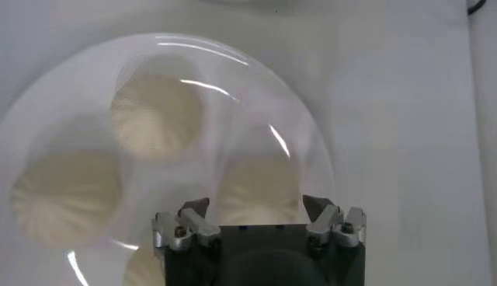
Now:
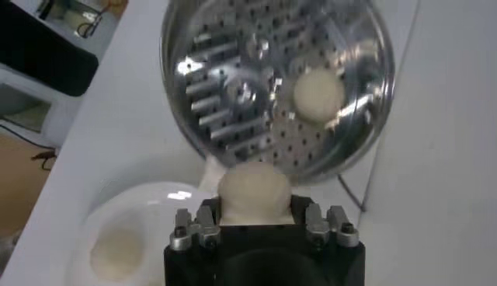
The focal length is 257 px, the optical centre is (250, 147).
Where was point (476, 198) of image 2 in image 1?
out of view
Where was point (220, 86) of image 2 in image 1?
out of view
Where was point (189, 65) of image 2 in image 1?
out of view
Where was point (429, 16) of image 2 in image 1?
out of view
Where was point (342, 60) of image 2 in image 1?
out of view
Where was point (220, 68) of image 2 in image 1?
out of view
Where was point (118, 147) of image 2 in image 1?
[21, 22]
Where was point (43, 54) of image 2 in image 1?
out of view
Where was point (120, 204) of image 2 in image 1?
[50, 105]
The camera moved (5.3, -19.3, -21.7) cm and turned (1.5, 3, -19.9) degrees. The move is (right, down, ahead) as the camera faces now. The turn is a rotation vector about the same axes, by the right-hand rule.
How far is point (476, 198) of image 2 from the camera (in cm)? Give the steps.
Match in image 1: out of view, so can't triangulate
Estimated depth ≈ 36.7 cm
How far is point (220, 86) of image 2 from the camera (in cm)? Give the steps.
Match in image 1: out of view, so can't triangulate
Estimated depth ≈ 36.2 cm
